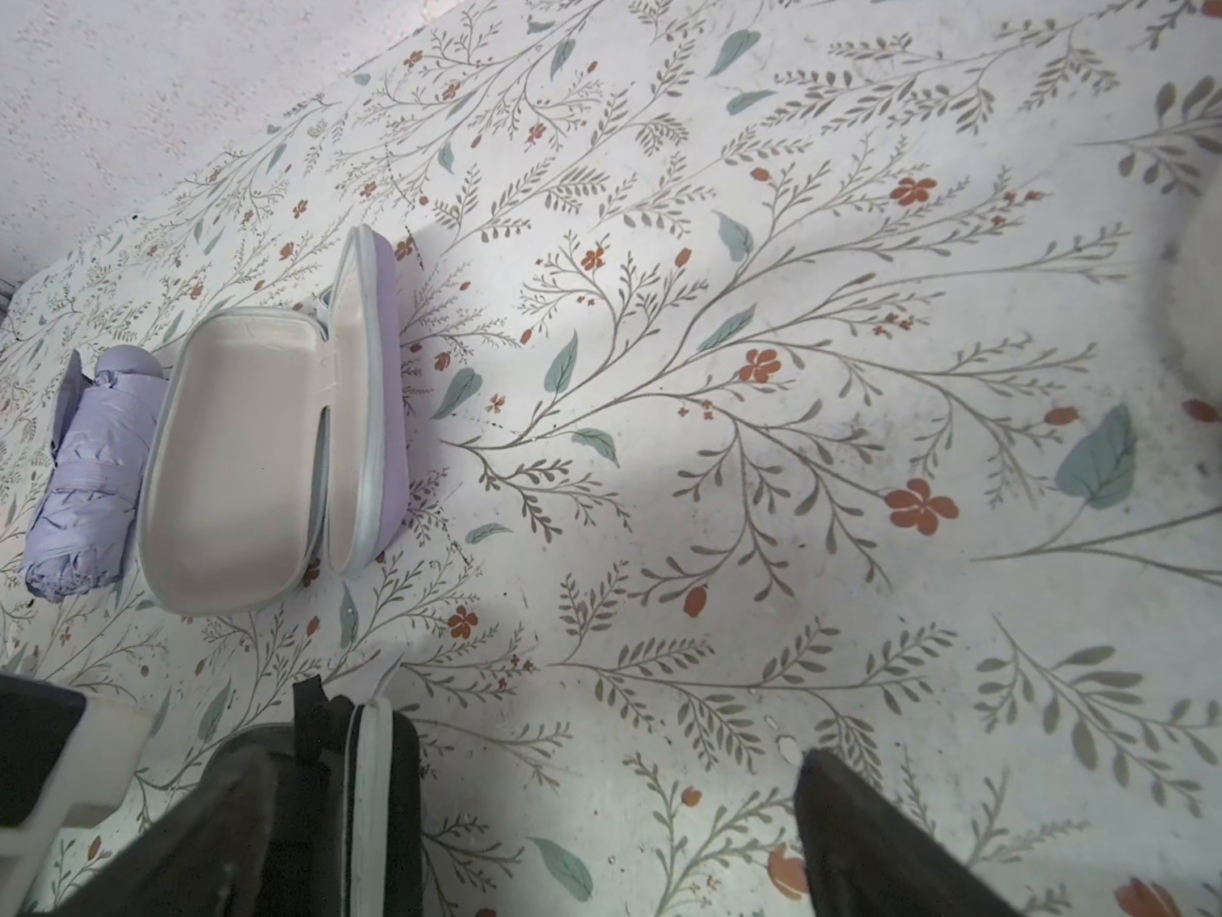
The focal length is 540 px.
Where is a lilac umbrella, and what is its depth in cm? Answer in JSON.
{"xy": [94, 470], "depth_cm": 36.1}
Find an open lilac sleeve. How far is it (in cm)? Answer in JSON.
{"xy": [235, 454], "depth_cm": 31.8}
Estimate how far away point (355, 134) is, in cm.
44.2
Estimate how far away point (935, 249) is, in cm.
21.2
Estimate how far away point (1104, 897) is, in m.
0.138
